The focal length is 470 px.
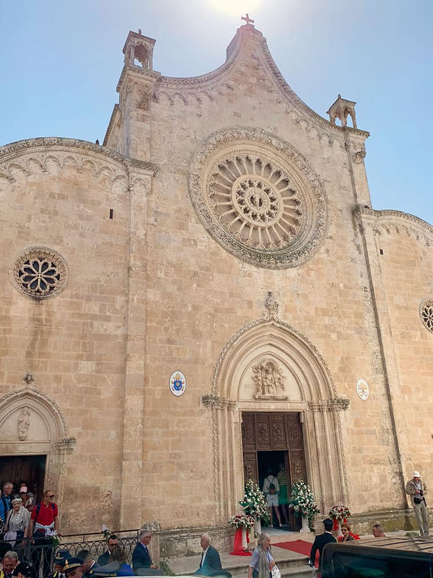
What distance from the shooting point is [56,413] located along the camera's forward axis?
11.6 m

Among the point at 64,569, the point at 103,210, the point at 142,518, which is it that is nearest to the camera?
the point at 64,569

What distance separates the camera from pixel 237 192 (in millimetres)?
16875

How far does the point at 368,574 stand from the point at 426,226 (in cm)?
1757

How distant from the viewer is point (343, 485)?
14.3m

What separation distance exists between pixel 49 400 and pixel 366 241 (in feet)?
41.5

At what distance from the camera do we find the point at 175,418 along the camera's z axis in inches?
506

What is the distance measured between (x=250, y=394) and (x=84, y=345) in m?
5.27

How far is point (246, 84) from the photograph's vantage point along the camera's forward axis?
60.2 ft

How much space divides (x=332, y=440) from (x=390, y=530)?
318 centimetres

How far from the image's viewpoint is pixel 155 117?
15.9 meters

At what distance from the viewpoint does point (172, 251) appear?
14.5 metres

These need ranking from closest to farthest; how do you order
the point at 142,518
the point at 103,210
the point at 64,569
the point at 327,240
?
1. the point at 64,569
2. the point at 142,518
3. the point at 103,210
4. the point at 327,240

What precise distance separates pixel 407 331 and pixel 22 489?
45.1ft

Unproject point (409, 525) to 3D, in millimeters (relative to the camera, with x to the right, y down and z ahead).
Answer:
(6069, 7429, 14805)

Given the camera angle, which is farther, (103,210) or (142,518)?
(103,210)

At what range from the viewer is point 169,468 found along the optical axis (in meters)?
12.4

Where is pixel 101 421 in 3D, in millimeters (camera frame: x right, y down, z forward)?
(-2930, 3371, 11984)

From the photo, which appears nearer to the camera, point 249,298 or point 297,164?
point 249,298

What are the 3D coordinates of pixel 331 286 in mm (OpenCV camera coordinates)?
(4067, -72, 16719)

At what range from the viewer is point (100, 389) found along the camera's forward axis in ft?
40.1

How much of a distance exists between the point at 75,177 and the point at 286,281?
7510 millimetres

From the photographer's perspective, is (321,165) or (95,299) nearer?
(95,299)
